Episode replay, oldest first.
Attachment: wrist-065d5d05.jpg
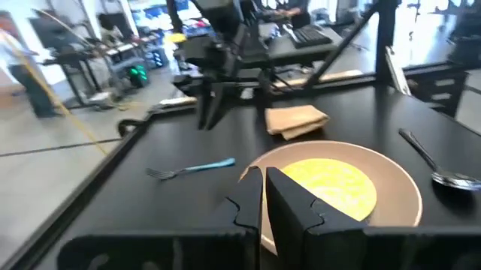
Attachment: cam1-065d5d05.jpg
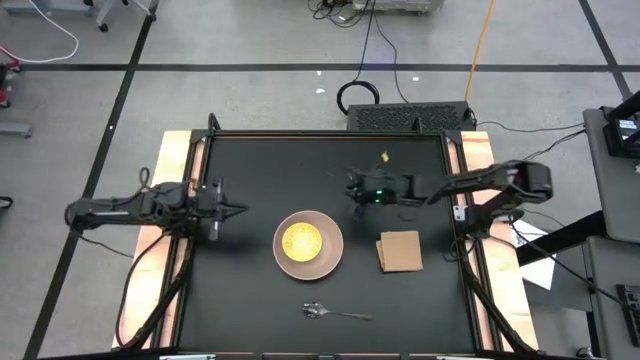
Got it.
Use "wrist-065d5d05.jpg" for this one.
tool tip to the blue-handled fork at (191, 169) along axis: 34 cm.
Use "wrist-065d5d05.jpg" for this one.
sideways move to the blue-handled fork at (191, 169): 11 cm left.
